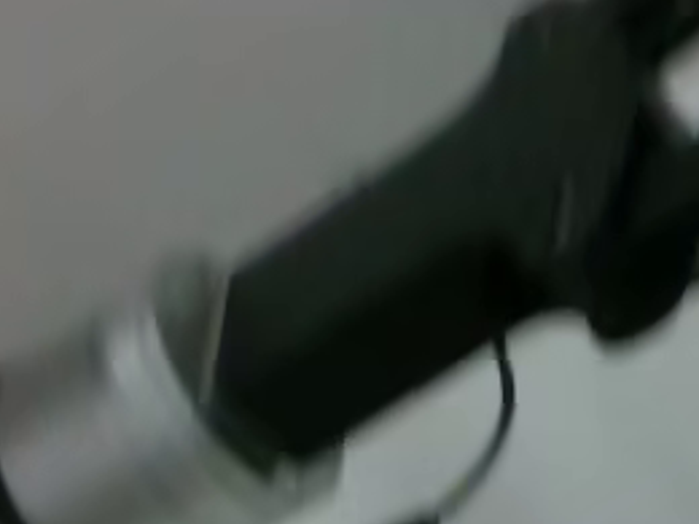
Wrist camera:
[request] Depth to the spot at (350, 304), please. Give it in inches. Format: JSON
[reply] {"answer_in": 11.3}
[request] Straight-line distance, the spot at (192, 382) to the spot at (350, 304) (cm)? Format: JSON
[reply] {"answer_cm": 3.4}
